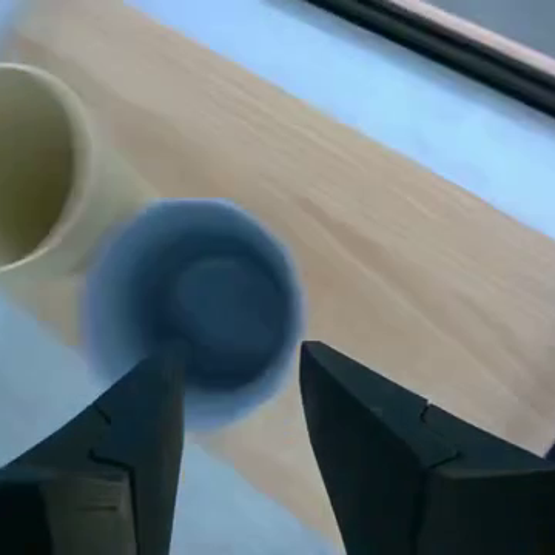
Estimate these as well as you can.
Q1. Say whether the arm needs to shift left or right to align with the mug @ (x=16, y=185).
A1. The mug @ (x=16, y=185)? left.

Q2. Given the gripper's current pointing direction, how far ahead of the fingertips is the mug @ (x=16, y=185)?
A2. The mug @ (x=16, y=185): 12 cm.

